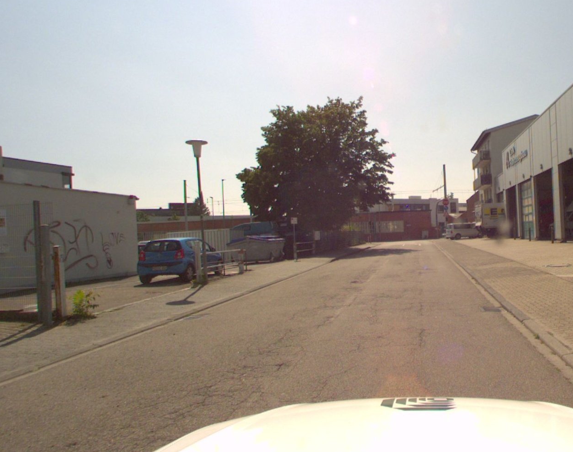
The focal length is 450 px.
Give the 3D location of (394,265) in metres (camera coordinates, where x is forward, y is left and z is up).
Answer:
(18.46, -4.61, -1.67)

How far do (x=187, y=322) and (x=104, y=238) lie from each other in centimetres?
1169

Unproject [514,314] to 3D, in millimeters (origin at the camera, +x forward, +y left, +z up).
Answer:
(7010, -3937, -1530)

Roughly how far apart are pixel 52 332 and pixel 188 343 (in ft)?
11.2

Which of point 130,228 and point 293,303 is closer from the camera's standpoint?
point 293,303

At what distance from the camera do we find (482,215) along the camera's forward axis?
4119cm

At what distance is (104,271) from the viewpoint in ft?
64.6

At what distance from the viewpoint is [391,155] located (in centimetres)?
3813

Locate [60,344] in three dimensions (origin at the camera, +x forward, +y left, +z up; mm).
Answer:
(8214, 3331, -1831)

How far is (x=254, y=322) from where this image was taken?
8300mm

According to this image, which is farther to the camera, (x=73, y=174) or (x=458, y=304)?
(x=73, y=174)

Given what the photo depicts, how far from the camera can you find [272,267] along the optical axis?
2105cm

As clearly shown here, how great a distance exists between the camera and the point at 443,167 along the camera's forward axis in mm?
55472

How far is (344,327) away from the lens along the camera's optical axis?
23.3 feet

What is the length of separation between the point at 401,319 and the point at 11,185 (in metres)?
14.1

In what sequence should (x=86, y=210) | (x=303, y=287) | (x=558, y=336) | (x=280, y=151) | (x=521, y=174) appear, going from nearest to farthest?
(x=558, y=336)
(x=303, y=287)
(x=86, y=210)
(x=521, y=174)
(x=280, y=151)

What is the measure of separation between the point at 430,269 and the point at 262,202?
23.1 meters

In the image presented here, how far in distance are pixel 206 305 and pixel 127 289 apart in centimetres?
501

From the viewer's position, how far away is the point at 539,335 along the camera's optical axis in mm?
5514

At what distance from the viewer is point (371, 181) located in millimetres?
35227

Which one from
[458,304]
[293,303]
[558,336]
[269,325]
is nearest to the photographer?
[558,336]

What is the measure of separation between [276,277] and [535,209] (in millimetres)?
21980

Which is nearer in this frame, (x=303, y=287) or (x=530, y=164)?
(x=303, y=287)
